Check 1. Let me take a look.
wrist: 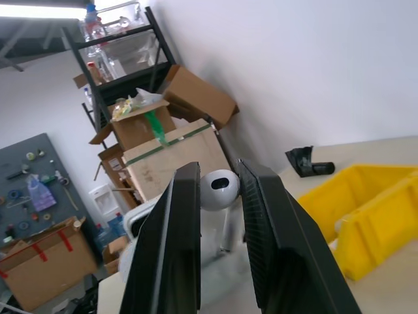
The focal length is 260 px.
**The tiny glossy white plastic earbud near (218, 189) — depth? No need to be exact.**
approximately 4 in

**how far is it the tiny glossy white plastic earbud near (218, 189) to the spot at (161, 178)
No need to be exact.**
approximately 40 in

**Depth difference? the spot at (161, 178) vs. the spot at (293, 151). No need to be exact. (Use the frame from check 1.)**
approximately 14 in

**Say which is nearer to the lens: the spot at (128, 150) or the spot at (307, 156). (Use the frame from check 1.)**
the spot at (307, 156)

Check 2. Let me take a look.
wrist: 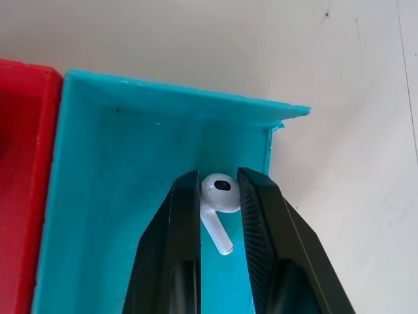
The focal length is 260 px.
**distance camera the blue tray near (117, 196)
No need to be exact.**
approximately 4 in

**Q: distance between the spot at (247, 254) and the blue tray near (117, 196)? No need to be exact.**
approximately 2 in

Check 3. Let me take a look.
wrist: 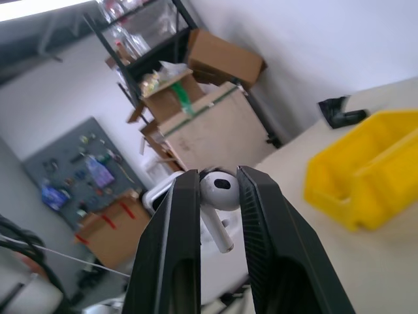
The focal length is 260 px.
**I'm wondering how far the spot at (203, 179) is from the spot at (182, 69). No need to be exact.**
approximately 44 in

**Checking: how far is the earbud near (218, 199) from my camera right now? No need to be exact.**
approximately 4 in

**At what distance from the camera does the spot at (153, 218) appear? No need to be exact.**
approximately 3 in

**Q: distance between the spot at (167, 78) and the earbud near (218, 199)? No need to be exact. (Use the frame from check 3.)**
approximately 43 in

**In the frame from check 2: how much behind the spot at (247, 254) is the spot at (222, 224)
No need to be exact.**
approximately 1 in

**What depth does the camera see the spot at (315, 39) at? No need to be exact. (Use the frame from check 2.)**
approximately 5 in

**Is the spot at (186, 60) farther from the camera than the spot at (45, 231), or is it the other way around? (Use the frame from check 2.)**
the spot at (186, 60)

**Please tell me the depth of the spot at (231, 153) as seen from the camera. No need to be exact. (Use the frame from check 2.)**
approximately 4 in

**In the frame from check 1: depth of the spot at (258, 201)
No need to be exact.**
approximately 3 in

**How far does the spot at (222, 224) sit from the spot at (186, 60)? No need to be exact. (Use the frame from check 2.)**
approximately 3 in

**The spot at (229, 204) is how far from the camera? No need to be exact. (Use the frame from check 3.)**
approximately 4 in

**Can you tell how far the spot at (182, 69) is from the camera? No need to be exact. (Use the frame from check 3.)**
approximately 45 in

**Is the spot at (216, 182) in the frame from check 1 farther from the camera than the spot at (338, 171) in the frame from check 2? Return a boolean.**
false

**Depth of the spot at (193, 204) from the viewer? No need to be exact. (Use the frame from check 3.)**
approximately 3 in

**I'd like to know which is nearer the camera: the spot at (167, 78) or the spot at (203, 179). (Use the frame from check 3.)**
the spot at (203, 179)

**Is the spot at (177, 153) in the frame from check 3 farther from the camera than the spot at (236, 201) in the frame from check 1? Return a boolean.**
true

